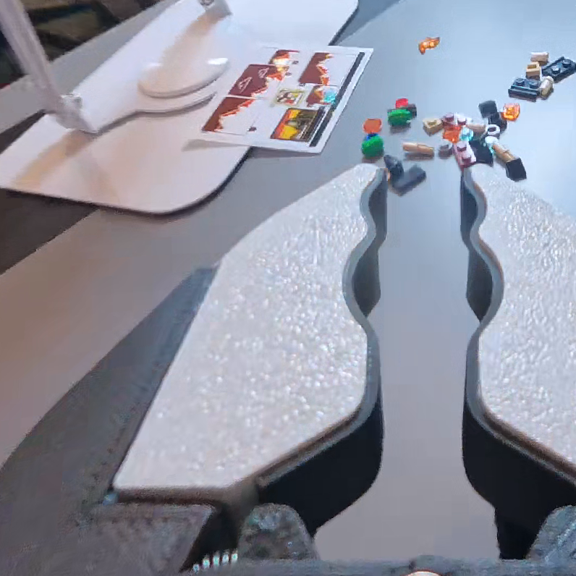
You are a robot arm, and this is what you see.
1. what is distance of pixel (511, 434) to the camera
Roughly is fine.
Close to 3 inches.
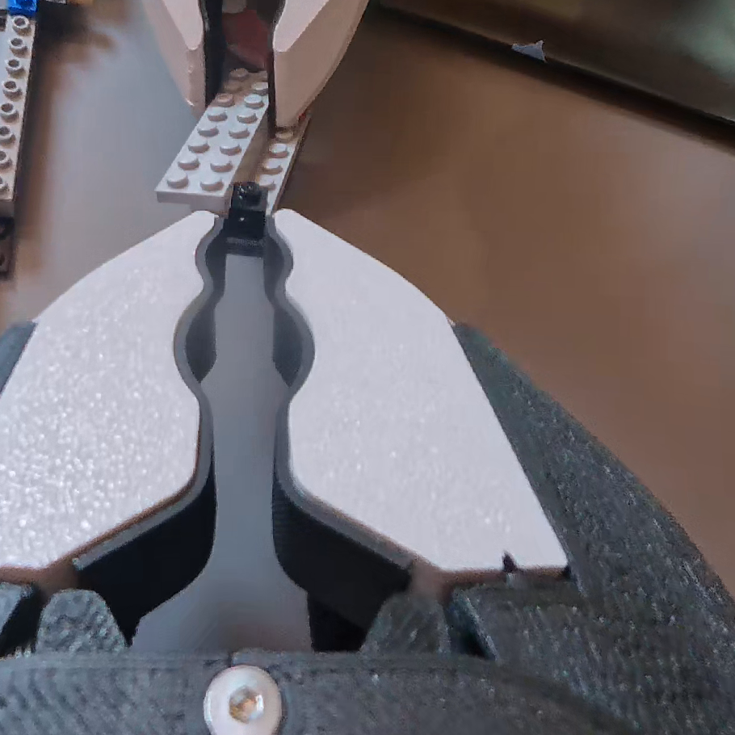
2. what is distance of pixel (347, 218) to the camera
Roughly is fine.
Close to 8 inches.
